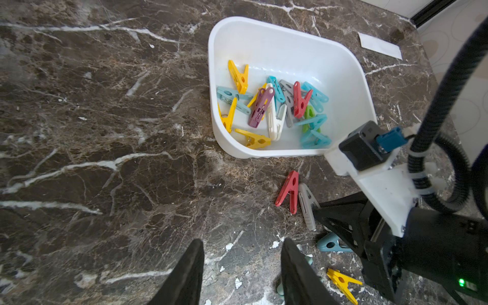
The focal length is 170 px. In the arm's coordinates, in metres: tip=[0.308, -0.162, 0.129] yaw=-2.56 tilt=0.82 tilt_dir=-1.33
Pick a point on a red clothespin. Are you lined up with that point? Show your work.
Red clothespin: at (290, 186)
Spot straight below the gripper: (207, 227)
Gap right in the image ≈ 0.112 m
Gap up in the image ≈ 0.046 m
Image right, in the arm's axes = (cos(yaw), sin(yaw)) = (cos(-2.56), sin(-2.56)) = (-0.836, -0.549)
Image up, in the arm's axes = (-sin(yaw), cos(yaw)) = (0.549, -0.836)
Move = gap right · image right + gap up · image up = 0.112 · (-0.836, -0.549) + 0.046 · (0.549, -0.836) = (-0.068, -0.100) m
New position = tip + move = (0.308, -0.162) + (-0.068, -0.100) = (0.240, -0.262) m
Length of the move = √((-0.068)² + (-0.100)²) = 0.121 m
Lined up (within 0.02 m)? 0.121 ≥ 0.02, so no
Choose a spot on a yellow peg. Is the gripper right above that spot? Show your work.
Yellow peg: at (258, 141)
Spot straight below the gripper: (207, 227)
Gap right in the image ≈ 0.064 m
Gap up in the image ≈ 0.104 m
Image right, in the arm's axes = (cos(yaw), sin(yaw)) = (cos(-2.56), sin(-2.56)) = (-0.836, -0.549)
Image up, in the arm's axes = (-sin(yaw), cos(yaw)) = (0.549, -0.836)
Move = gap right · image right + gap up · image up = 0.064 · (-0.836, -0.549) + 0.104 · (0.549, -0.836) = (0.004, -0.122) m
New position = tip + move = (0.308, -0.162) + (0.004, -0.122) = (0.312, -0.284) m
Length of the move = √(0.004² + (-0.122)²) = 0.122 m
Lined up (within 0.02 m)? 0.122 ≥ 0.02, so no
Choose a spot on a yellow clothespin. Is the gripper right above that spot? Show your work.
Yellow clothespin: at (341, 280)
Spot straight below the gripper: (207, 227)
Gap right in the image ≈ 0.188 m
Gap up in the image ≈ -0.071 m
Image right, in the arm's axes = (cos(yaw), sin(yaw)) = (cos(-2.56), sin(-2.56)) = (-0.836, -0.549)
Image up, in the arm's axes = (-sin(yaw), cos(yaw)) = (0.549, -0.836)
Move = gap right · image right + gap up · image up = 0.188 · (-0.836, -0.549) + (-0.071) · (0.549, -0.836) = (-0.196, -0.044) m
New position = tip + move = (0.308, -0.162) + (-0.196, -0.044) = (0.112, -0.206) m
Length of the move = √((-0.196)² + (-0.044)²) = 0.201 m
Lined up (within 0.02 m)? 0.201 ≥ 0.02, so no
